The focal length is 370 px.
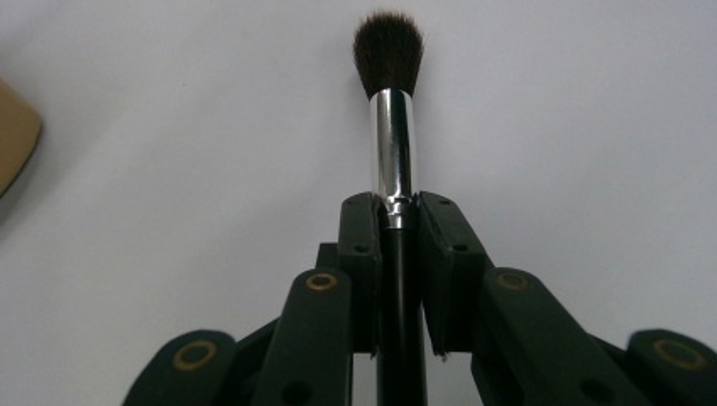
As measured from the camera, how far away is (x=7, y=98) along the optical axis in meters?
0.133

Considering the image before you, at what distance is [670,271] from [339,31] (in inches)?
5.90

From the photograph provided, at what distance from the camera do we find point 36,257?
0.455ft

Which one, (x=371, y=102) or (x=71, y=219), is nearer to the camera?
(x=371, y=102)

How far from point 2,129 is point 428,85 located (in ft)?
0.509

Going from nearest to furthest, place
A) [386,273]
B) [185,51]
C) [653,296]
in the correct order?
[386,273] → [653,296] → [185,51]

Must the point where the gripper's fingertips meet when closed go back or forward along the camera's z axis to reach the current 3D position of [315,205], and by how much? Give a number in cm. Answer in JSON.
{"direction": "forward", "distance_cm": 2.3}

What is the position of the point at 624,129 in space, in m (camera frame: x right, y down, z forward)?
(0.098, -0.027, 0.135)

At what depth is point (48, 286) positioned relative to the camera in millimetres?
137

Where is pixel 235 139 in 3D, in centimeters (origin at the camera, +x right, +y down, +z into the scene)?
(-4.8, -2.5, 14.2)

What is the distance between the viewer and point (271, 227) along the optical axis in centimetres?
13.6

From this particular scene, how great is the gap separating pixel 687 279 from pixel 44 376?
0.228 meters

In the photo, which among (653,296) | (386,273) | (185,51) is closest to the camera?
(386,273)

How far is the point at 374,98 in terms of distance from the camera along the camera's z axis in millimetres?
102

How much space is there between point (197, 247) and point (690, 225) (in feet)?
0.581

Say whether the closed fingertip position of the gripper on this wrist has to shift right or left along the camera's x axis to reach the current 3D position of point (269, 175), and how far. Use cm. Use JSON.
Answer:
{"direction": "left", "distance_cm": 4.3}

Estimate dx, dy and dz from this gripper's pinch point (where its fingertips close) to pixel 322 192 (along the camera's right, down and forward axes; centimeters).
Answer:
(-2.3, -1.1, 2.3)

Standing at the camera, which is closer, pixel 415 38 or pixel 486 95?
pixel 415 38

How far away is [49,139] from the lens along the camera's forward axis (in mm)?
147

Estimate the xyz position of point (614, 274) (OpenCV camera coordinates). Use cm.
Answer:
(8.9, 2.5, 12.7)

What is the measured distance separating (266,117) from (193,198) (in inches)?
1.64

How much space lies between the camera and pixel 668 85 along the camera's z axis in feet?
0.449

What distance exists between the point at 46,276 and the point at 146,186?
49 mm

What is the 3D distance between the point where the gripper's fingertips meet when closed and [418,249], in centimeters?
2.5

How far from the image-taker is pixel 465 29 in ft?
0.475

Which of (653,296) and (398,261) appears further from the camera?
(653,296)

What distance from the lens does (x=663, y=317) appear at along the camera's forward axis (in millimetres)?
123
